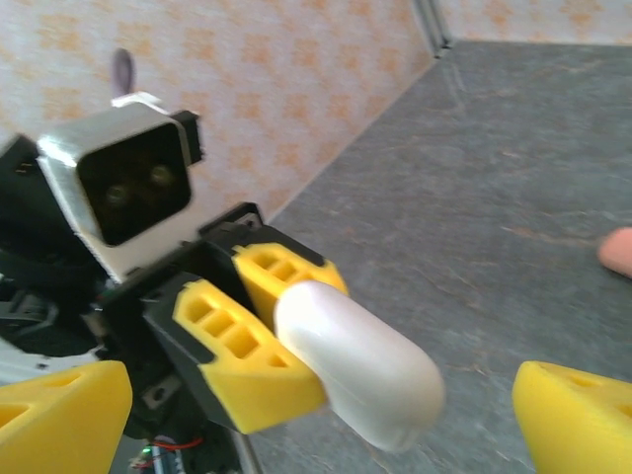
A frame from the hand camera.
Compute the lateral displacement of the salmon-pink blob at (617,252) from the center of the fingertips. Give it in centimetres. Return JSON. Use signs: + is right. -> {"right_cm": 27.0}
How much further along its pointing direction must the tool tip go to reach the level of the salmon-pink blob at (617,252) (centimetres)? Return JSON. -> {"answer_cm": 23.6}
